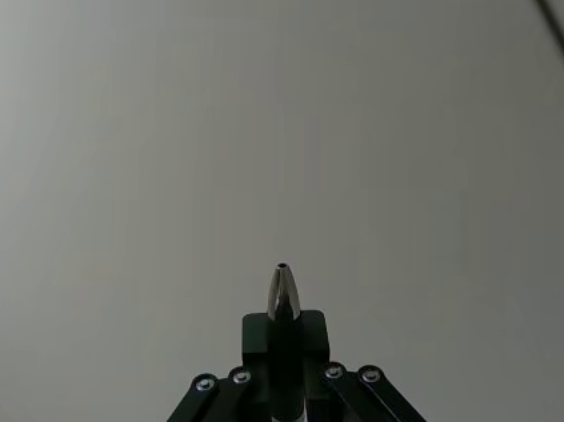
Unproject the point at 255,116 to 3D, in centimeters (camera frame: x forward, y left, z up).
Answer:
(32.0, 1.6, 5.9)

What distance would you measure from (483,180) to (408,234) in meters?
0.056

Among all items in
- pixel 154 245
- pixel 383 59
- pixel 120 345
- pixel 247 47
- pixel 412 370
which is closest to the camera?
pixel 383 59

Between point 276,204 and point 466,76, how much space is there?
0.472ft

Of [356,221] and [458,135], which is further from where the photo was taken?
[356,221]

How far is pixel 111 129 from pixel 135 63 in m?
0.060

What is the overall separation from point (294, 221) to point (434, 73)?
13.3cm

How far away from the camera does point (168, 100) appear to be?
34.2cm

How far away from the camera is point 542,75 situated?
24.3 centimetres

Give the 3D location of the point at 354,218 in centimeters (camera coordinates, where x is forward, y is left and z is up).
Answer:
(32.6, -4.4, -0.4)

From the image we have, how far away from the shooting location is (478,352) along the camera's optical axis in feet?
1.096

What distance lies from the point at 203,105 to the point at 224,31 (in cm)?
5.2

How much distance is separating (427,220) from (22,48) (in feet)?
1.016

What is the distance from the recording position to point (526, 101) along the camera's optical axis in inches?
9.90

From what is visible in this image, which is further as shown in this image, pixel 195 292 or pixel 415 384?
pixel 195 292

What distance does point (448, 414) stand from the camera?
36.9 cm

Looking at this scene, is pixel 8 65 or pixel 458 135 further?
pixel 8 65

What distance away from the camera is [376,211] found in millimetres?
316

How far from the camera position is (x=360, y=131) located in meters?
0.296

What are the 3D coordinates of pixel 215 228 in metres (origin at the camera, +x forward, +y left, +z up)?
(0.380, 0.048, -0.012)

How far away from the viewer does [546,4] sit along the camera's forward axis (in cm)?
22.8

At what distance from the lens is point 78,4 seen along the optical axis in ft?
1.097

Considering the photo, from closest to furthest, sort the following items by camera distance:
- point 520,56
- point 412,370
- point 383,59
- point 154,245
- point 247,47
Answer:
point 520,56
point 383,59
point 247,47
point 412,370
point 154,245
